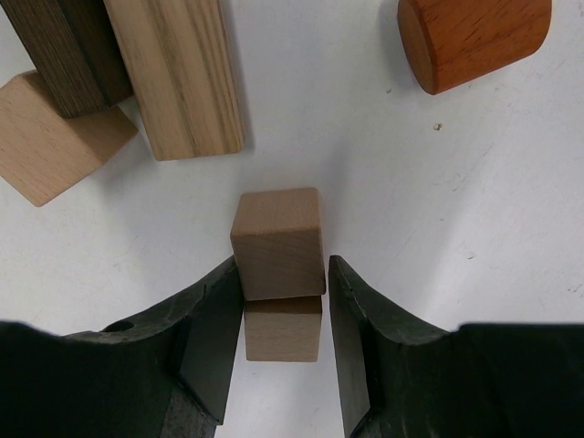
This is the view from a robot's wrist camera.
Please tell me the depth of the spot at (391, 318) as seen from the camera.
8.2 centimeters
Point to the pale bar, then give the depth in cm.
(174, 74), 10.5 centimeters
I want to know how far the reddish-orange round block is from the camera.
8.9 centimeters
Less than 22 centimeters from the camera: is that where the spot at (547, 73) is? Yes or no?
yes
